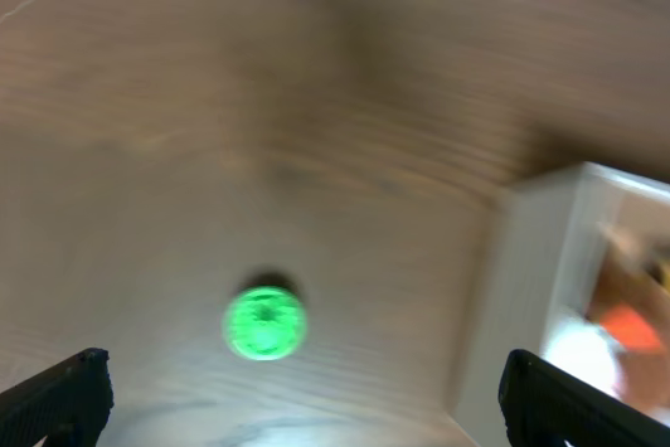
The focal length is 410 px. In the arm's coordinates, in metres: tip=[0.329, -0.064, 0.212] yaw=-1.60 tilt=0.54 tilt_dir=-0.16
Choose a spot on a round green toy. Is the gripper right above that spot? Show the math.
Round green toy: at (265, 319)
Going straight down, the gripper lands at: (277, 295)
Error right in the picture: about -0.009 m
Error up in the picture: about -0.016 m
Picture right, in the arm's axes = (cos(yaw), sin(yaw)) = (cos(-1.60), sin(-1.60)) = (-0.029, -1.000)
Picture up, in the arm's axes = (-sin(yaw), cos(yaw)) = (1.000, -0.029)
Move = error right * picture right + error up * picture up = -0.009 * (-0.029, -1.000) + (-0.016) * (1.000, -0.029) = (-0.016, 0.009) m
Goal = tip + move = (0.329, -0.064) + (-0.016, 0.009) = (0.313, -0.055) m
Distance to move = sqrt((-0.016)^2 + 0.009^2) = 0.018 m
Lined up (within 0.02 m)? 0.018 < 0.02, so yes
